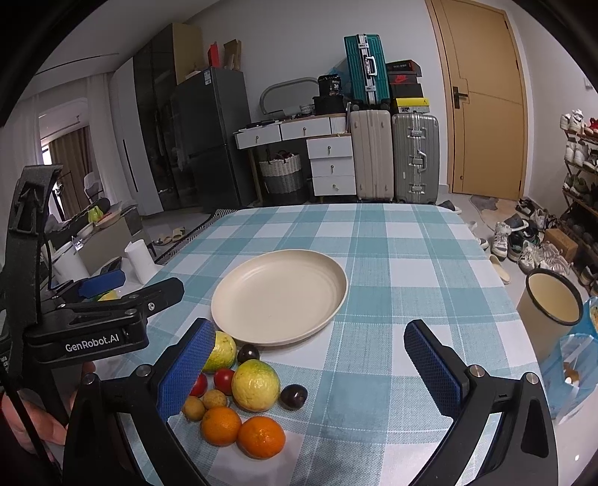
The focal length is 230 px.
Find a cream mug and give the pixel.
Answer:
(551, 310)

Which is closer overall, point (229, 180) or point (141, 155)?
point (229, 180)

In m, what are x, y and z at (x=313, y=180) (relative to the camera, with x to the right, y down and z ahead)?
(0.033, -0.635, 1.797)

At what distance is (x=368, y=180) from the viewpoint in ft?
5.421

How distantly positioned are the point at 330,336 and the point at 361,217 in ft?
1.148

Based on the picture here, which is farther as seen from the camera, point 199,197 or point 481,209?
point 199,197

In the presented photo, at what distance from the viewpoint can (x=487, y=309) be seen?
0.812 feet

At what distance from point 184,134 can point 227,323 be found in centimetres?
230.7

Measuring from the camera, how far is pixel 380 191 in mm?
1671

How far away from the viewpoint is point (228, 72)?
5.058ft

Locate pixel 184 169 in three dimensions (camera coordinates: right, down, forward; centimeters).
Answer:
(-140.2, -100.1, 216.0)

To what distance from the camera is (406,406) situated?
0.175 meters

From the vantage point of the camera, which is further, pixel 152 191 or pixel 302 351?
pixel 152 191

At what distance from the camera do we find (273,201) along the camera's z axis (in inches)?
78.79

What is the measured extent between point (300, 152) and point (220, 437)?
6.940 ft

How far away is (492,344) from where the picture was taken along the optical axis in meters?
0.201

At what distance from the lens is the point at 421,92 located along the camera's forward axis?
1244mm

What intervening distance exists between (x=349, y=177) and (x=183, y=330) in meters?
1.660
